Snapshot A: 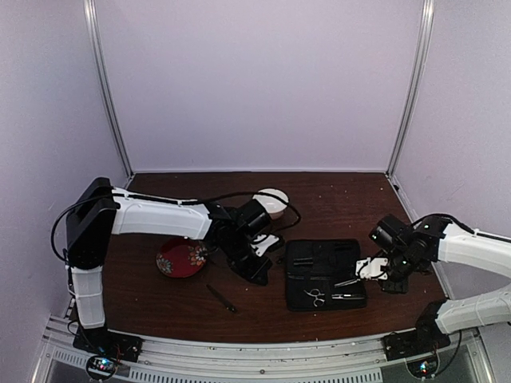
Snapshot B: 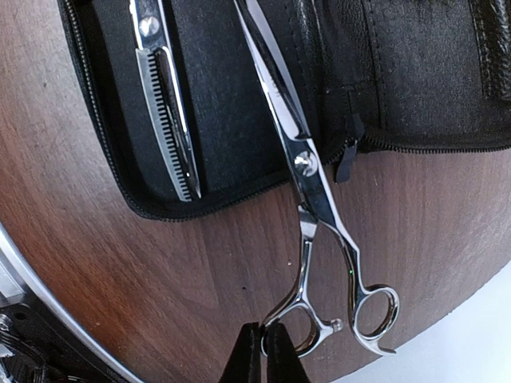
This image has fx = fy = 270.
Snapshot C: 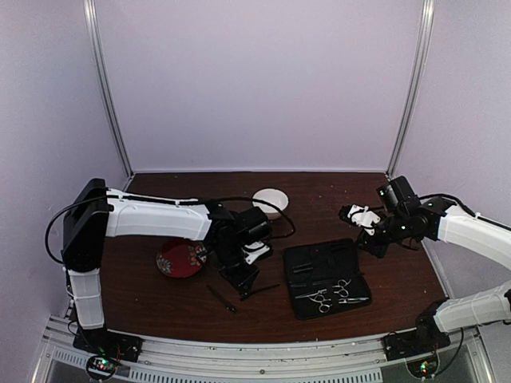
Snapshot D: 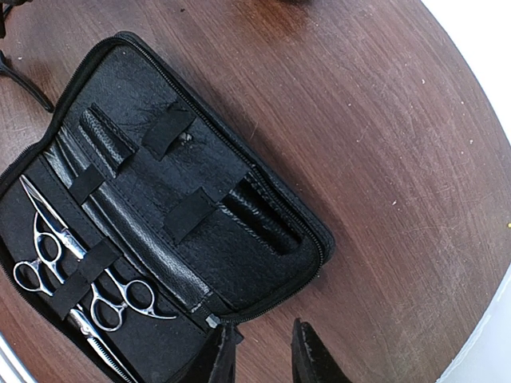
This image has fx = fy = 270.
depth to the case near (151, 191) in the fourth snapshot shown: 7.0 inches.
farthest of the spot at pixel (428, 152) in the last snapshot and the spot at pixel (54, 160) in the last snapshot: The spot at pixel (428, 152) in the last snapshot.
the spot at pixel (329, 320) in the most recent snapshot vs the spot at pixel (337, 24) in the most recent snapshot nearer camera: The spot at pixel (329, 320) in the most recent snapshot.
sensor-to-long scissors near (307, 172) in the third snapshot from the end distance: 3.4 inches.
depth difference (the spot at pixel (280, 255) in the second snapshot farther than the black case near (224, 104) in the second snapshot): 1.8 inches.
